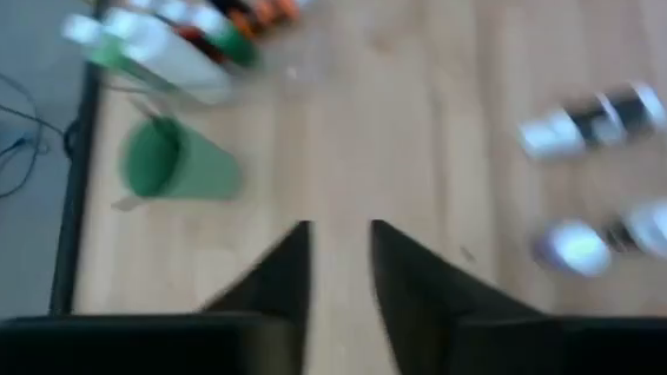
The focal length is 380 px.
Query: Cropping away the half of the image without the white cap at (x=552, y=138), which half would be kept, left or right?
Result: right
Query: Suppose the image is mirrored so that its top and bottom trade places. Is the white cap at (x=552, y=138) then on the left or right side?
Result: right
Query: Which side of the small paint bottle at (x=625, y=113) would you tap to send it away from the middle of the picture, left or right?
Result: left
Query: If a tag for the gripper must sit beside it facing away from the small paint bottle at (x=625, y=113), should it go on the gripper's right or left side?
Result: left
